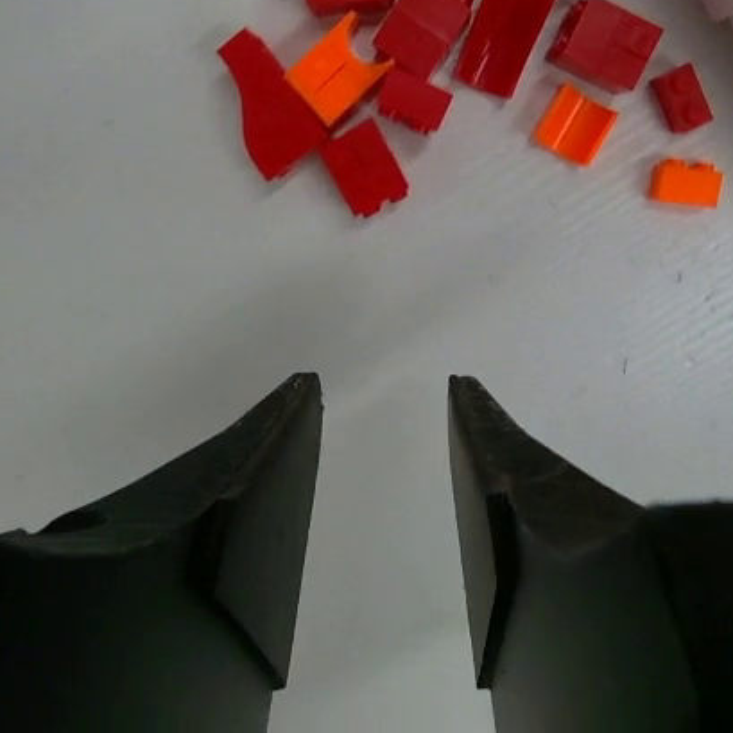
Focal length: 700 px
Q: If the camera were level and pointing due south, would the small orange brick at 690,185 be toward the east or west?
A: west
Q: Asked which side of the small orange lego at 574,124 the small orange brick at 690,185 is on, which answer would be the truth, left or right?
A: right
